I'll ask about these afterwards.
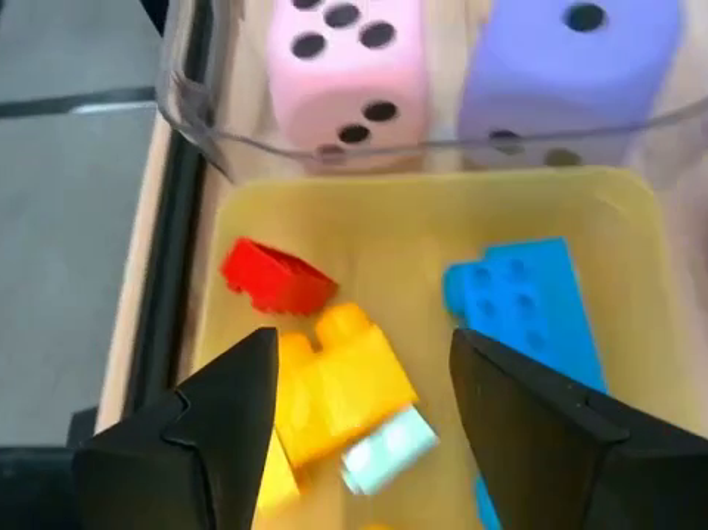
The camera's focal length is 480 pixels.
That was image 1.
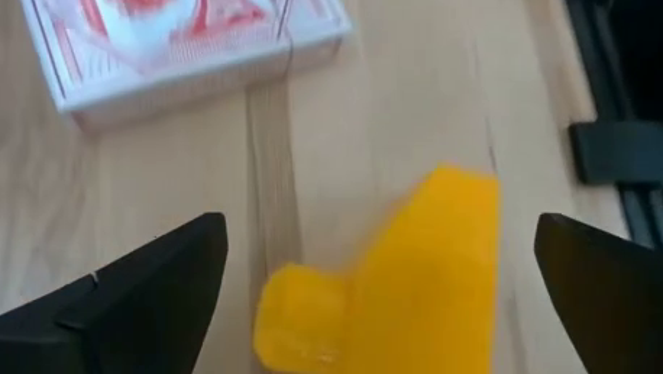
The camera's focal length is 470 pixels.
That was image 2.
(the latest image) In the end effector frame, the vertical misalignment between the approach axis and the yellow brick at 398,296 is 1.8cm down.
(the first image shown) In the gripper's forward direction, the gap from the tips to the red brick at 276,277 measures 9.5cm.
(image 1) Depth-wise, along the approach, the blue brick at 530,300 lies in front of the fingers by 9.0cm.
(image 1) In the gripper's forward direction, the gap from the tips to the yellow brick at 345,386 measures 8.6cm.
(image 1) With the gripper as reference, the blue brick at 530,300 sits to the right.
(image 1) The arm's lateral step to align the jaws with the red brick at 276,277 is 3.2cm to the left.
